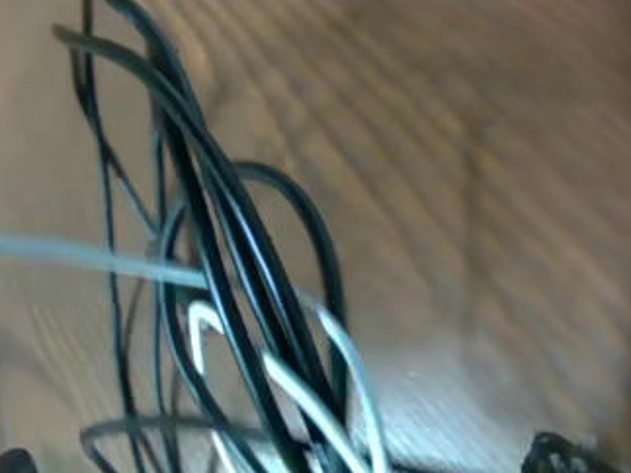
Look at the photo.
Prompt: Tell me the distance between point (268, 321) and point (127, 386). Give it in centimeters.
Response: About 22 cm

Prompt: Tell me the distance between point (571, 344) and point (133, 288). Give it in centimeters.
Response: About 22 cm

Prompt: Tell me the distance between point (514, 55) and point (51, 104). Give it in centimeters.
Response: About 28 cm

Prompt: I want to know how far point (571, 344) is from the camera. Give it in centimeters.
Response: About 23 cm

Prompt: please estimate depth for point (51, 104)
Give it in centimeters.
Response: About 40 cm

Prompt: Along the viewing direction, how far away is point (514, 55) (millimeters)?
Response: About 266 mm

